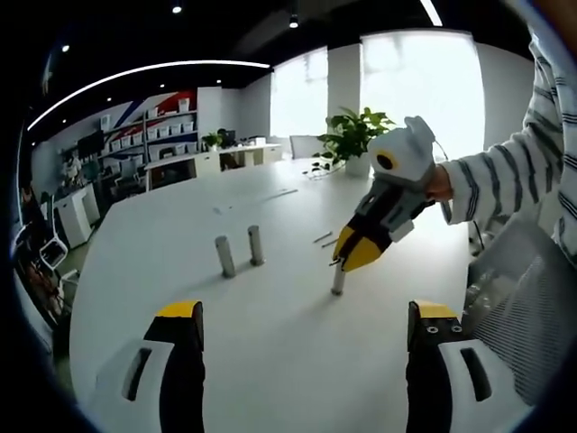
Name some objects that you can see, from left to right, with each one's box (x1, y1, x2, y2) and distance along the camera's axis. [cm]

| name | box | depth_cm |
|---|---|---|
| white desk | [69, 160, 469, 433] | 17.0 |
| white storage bin | [159, 126, 169, 138] | 345.9 |
| white storage bin | [169, 124, 181, 135] | 364.1 |
| white storage bin | [175, 143, 187, 155] | 389.6 |
| white storage bin | [179, 98, 189, 113] | 354.9 |
| white storage bin | [183, 122, 194, 133] | 389.6 |
| white cabinet | [194, 152, 221, 178] | 257.0 |
| green potted plant | [202, 133, 222, 151] | 281.6 |
| green potted plant | [312, 107, 395, 177] | 84.1 |

